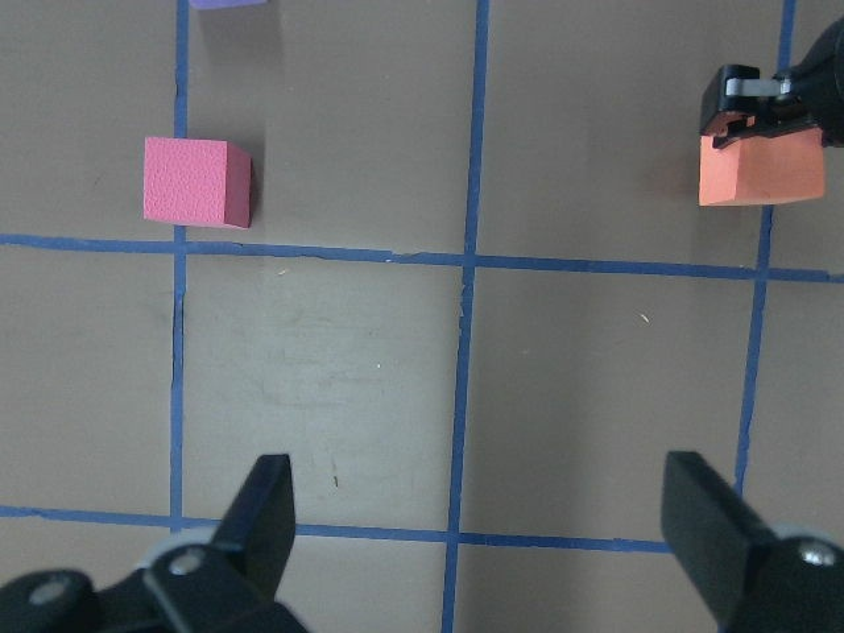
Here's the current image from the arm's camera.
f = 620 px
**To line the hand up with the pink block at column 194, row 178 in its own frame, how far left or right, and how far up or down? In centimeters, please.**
Left by 19cm and up by 8cm

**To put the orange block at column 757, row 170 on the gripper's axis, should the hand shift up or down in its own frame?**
Up

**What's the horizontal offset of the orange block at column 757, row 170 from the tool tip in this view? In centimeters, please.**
Right by 21cm

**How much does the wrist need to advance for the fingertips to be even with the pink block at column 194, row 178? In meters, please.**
0.30m

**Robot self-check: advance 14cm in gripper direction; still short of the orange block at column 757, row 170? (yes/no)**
Yes

